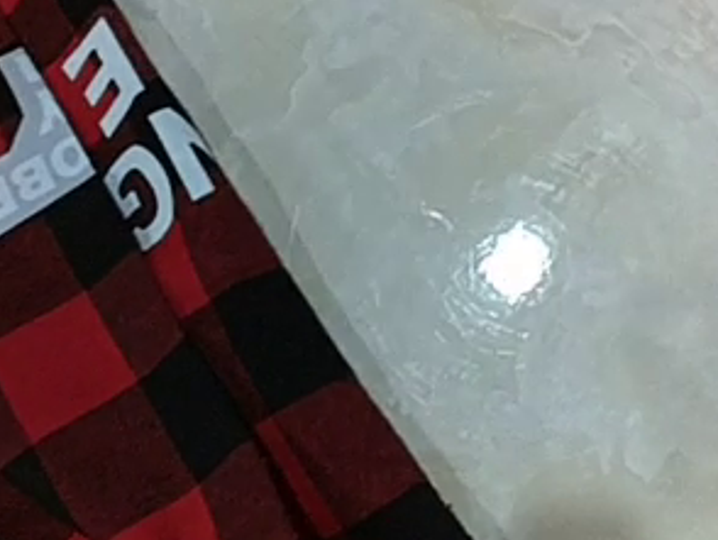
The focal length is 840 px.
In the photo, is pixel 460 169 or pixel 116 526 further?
pixel 460 169

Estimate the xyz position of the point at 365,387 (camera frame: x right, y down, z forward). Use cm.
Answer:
(0.2, 3.5, 24.8)

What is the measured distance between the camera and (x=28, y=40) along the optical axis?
28.9cm

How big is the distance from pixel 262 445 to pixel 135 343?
0.163 feet

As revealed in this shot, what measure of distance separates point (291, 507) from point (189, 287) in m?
0.07

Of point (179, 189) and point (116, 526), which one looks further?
point (179, 189)

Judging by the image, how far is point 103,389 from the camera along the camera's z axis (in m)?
0.24

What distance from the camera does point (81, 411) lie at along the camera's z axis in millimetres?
237

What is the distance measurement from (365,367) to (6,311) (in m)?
0.11

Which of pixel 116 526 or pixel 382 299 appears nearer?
pixel 116 526

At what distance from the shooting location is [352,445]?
22.7 centimetres

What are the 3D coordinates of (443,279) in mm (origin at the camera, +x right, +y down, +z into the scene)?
(25, 3, 248)

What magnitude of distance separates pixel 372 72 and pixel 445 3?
3.3 centimetres

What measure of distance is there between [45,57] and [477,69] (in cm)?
15.6

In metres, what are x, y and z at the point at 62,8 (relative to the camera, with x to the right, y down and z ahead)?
(-0.110, -0.093, 0.282)

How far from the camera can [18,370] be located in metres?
0.24

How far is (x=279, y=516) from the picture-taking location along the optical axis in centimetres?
21.2

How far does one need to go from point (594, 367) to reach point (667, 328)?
2.4 centimetres

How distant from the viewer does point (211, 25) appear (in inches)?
11.03

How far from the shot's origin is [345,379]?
23.8 centimetres

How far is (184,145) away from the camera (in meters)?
0.26
